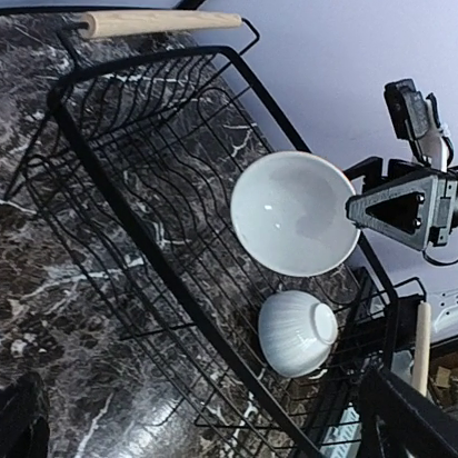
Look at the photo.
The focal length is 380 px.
Q: In relation to the orange bowl at <292, 213>, is the rack at <141, 227> right or left in the image? Format: JSON
A: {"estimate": "left"}
Q: Would the fingertips go beyond being level with the rack at <141, 227> if the gripper moved 20 cm the way it points? Format: JSON
A: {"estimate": true}
